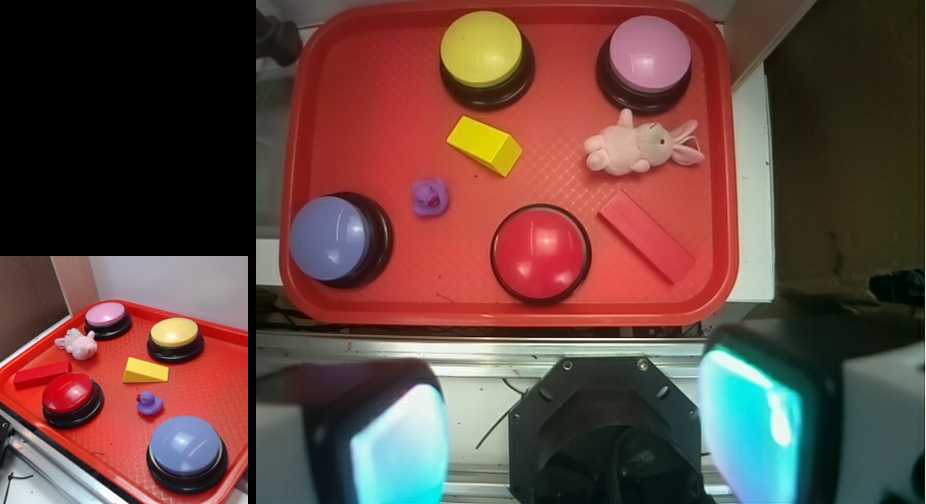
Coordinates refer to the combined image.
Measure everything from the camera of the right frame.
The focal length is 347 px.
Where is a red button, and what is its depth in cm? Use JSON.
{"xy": [540, 252], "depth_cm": 27.9}
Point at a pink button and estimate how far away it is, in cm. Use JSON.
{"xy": [647, 58], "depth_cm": 28.8}
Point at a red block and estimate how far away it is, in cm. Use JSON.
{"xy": [647, 237], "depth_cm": 30.4}
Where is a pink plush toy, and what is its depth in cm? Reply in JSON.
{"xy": [635, 145], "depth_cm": 30.1}
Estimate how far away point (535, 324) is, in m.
0.300
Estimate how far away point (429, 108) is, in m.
0.322
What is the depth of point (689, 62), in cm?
28.9
